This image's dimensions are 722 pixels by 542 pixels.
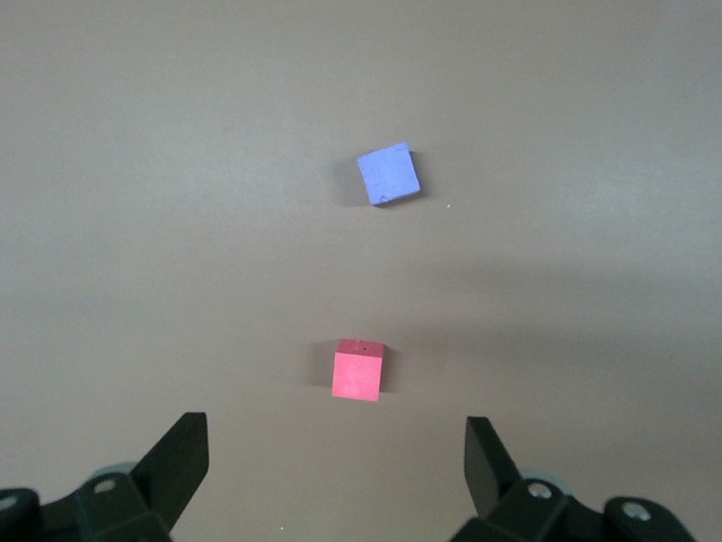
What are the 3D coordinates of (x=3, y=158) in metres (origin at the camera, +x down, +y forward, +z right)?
(-0.160, 0.594, -0.494)

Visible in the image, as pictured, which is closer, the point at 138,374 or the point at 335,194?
the point at 335,194

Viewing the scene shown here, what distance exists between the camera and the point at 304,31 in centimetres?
55.4

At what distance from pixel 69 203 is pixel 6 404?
0.319m

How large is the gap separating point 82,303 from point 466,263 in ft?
1.774

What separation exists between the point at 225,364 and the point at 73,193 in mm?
313

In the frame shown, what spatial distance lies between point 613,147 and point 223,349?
586mm

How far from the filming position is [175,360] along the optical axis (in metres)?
0.623

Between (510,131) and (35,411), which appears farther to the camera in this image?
(35,411)

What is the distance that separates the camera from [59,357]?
63.0cm

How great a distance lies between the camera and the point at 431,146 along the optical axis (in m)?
0.566

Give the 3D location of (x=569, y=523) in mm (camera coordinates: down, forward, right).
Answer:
(57, 99, 47)

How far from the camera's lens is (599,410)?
602 millimetres

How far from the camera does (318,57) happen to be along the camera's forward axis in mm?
558

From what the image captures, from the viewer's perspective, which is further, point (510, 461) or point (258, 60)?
point (258, 60)

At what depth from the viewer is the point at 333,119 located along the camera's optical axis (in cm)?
56.7

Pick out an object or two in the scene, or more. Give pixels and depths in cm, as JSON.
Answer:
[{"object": "purple-blue cube", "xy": [388, 174], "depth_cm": 51.6}, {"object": "red-pink cube", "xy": [357, 372], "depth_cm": 55.2}]

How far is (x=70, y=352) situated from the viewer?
2.062 ft
